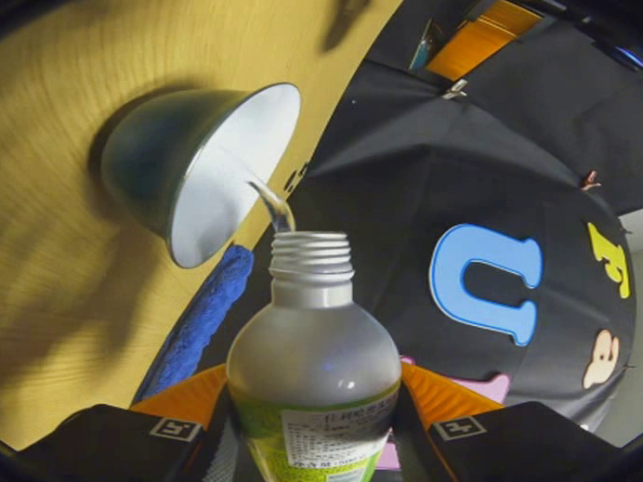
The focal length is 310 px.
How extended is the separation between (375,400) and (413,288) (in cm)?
47.5

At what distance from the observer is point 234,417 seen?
0.313 feet

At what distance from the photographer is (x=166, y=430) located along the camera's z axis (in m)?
0.065

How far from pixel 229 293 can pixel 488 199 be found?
0.538 m

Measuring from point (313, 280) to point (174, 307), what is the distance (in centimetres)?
25.1

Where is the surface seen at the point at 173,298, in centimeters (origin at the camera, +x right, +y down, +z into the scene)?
(-15.1, 6.5, 26.9)

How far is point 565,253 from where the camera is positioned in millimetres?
520

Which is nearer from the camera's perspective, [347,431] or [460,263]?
[347,431]

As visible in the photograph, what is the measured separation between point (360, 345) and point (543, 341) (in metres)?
0.654

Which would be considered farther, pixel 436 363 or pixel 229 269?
pixel 436 363

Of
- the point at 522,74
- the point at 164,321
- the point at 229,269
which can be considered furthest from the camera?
the point at 522,74

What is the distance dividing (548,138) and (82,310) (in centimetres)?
78.7

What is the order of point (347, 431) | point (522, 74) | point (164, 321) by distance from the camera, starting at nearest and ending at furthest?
point (347, 431)
point (164, 321)
point (522, 74)

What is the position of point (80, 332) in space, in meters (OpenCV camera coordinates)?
(-0.149, 0.062, 0.129)

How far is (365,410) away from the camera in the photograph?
0.084m

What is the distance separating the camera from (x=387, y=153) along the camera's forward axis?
58.2cm

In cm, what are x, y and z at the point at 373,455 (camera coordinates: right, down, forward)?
(2.3, 10.6, 9.6)

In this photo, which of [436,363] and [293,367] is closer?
[293,367]

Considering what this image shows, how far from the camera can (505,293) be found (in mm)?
507

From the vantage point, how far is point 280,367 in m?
0.084

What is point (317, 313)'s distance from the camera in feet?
0.310

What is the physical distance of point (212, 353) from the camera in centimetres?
46.3

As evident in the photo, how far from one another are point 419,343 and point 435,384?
1.478 feet
